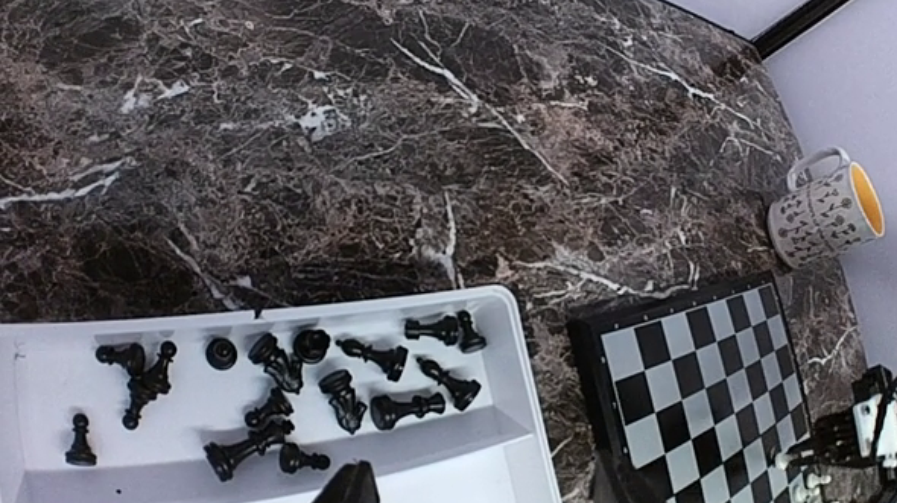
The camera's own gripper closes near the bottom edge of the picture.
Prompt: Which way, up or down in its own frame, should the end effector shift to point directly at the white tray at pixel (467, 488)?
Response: Down

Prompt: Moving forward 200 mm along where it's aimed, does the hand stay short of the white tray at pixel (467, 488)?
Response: No

